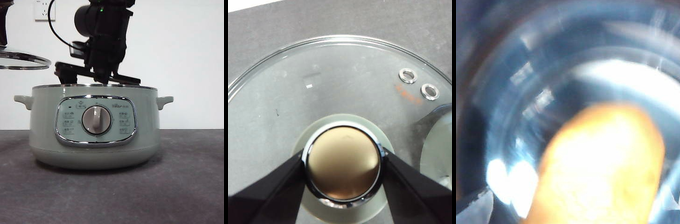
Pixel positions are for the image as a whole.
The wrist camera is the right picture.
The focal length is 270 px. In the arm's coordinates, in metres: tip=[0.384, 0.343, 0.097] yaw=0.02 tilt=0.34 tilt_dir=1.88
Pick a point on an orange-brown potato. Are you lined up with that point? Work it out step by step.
Orange-brown potato: at (593, 195)
Spot straight below the gripper: (591, 194)
Gap right in the image ≈ 0.003 m
Gap up in the image ≈ 0.007 m
Image right, in the arm's axes = (cos(yaw), sin(yaw)) = (cos(0.02), sin(0.02)) = (1.000, 0.020)
Image up, in the arm's axes = (-sin(yaw), cos(yaw)) = (-0.020, 1.000)
Move = gap right × image right + gap up × image up = 0.003 × (1.000, 0.020) + 0.007 × (-0.020, 1.000) = (0.003, 0.007) m
Target = tip + move = (0.384, 0.343) + (0.003, 0.007) = (0.387, 0.350) m
Distance to move = √(0.003² + 0.007²) = 0.008 m
Lined up (within 0.02 m)? 0.008 < 0.02, so yes
